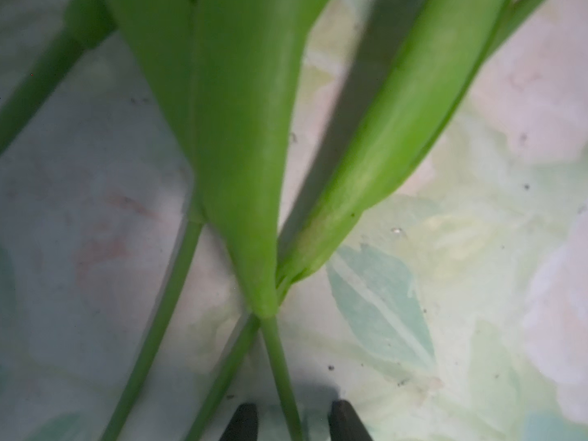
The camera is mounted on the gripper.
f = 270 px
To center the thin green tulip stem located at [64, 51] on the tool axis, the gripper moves 5.7 cm left and 9.8 cm up.
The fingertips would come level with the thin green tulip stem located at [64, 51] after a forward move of 1.9 cm.
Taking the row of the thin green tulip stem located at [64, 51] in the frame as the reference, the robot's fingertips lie below it.
